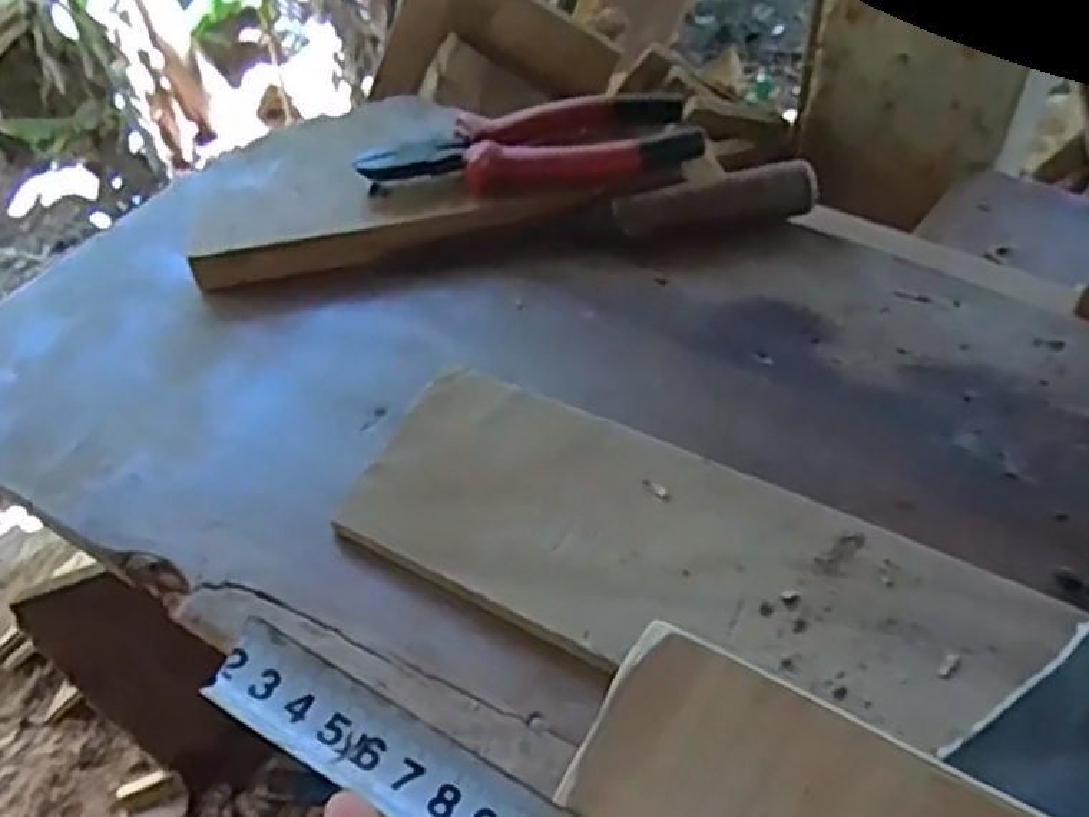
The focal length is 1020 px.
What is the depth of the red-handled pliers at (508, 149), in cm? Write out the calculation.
Opposite edges: (354, 169), (703, 131)
True size across the view ≈ 19.6 cm
Apparent size = sqrt((703 - 354)^2 + (169 - 131)^2) = 351 px
Distance = focal length * true size / apparent size = 1020 * 19.6 / 351 = 57.0 cm
